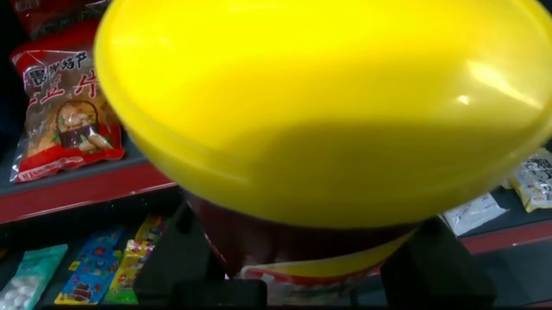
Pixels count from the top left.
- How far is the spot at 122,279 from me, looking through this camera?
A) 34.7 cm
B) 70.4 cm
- B) 70.4 cm
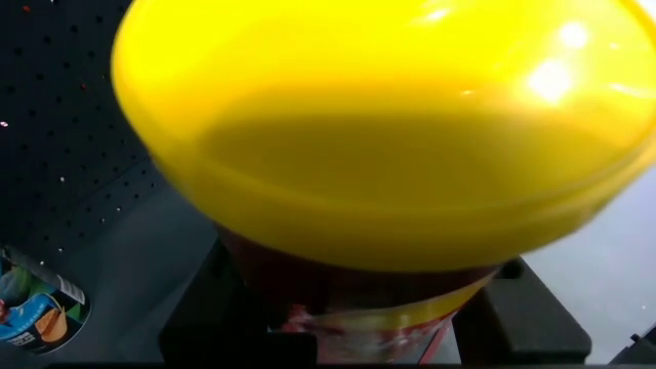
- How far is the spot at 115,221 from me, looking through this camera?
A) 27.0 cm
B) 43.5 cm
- B) 43.5 cm
